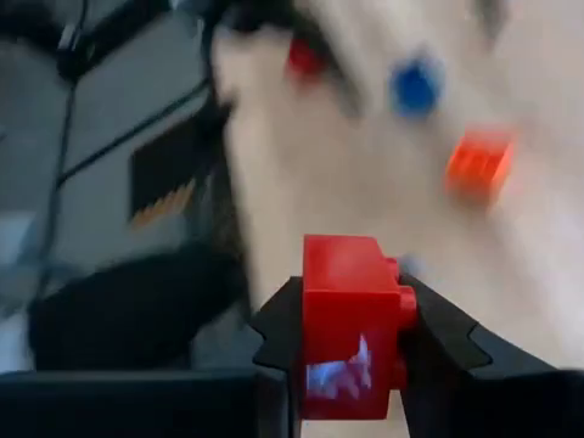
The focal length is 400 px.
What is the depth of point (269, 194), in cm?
35.3
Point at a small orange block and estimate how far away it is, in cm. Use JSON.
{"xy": [481, 159], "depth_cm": 25.1}
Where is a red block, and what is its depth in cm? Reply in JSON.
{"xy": [359, 305], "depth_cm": 7.6}
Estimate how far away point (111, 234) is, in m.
1.49
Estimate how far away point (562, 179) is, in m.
0.24
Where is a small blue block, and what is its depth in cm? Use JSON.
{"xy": [415, 83], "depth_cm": 30.1}
